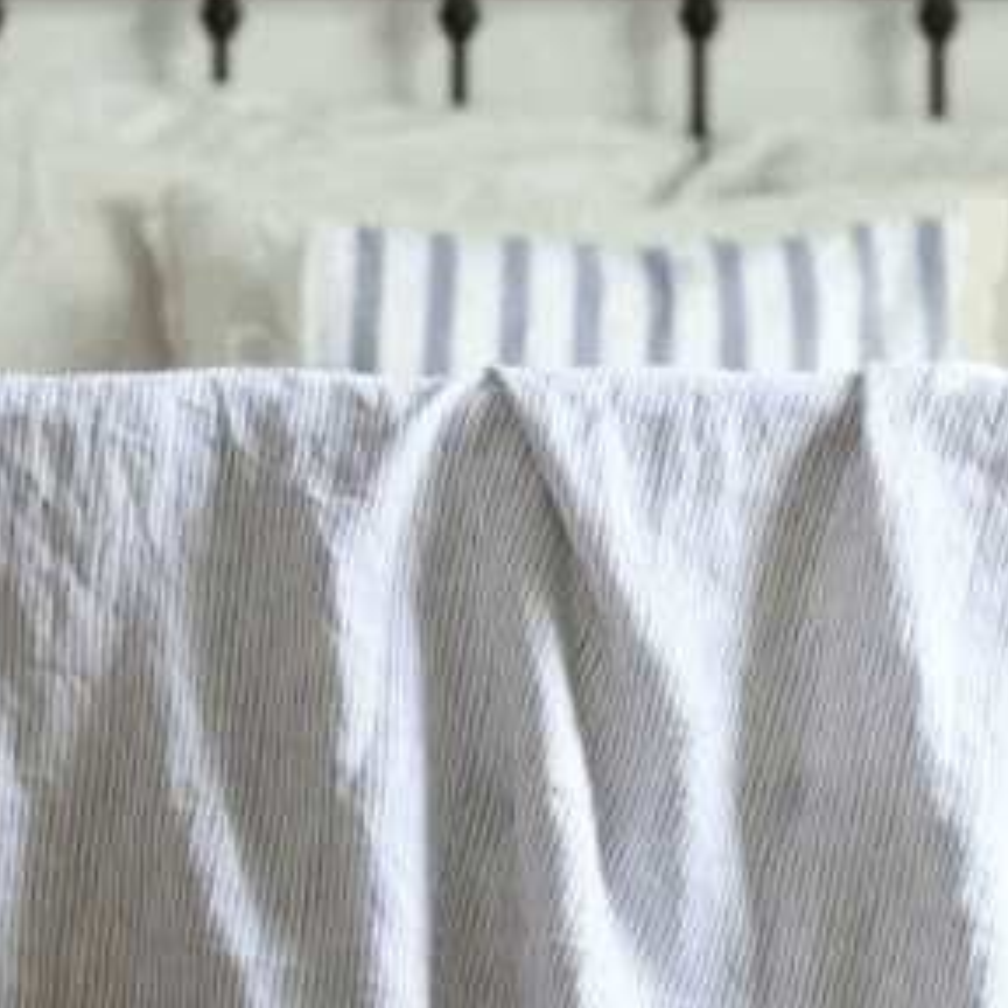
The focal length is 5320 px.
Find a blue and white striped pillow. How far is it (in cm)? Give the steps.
Location: (631, 302)
Edge pixels: (302, 302), (953, 295)
Span in the image = √((953 − 302)² + (302 − 295)²) = 651 px
Real span ≈ 43.7 cm
Depth = focal length × real span / span in the image = 5320 × 43.7 / 651 = 357.1 cm
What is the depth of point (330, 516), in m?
2.463
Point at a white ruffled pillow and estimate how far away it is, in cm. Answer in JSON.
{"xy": [85, 180], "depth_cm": 373.6}
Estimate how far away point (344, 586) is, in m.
2.457
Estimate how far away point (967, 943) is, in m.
2.449
